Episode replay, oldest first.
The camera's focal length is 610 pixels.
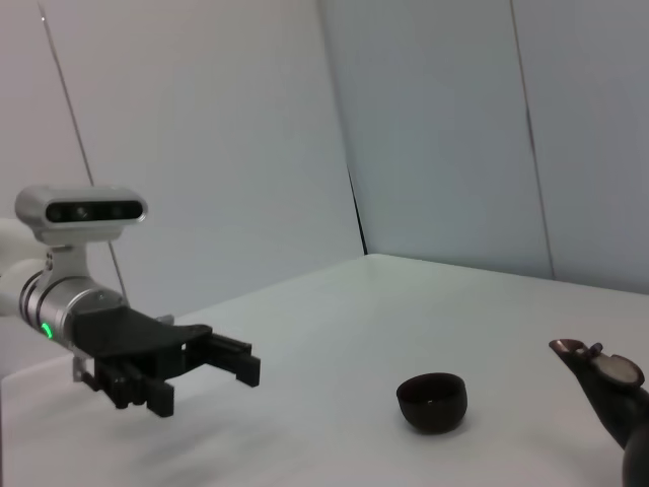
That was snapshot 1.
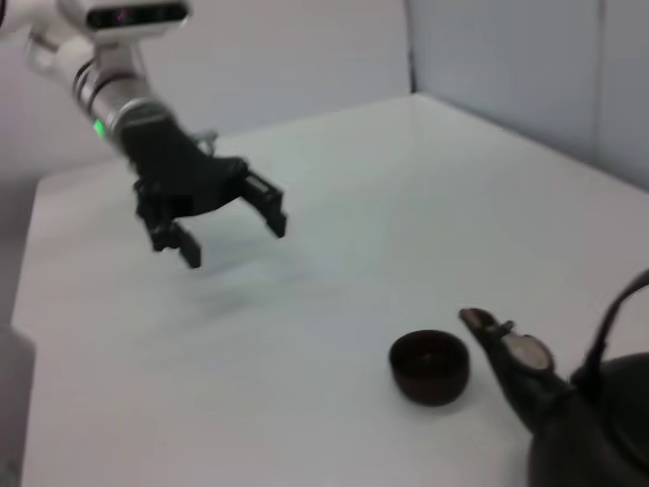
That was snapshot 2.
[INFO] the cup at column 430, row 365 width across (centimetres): 5.0
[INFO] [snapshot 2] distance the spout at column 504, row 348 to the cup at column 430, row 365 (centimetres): 13.1
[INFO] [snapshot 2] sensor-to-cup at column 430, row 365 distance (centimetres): 41.3
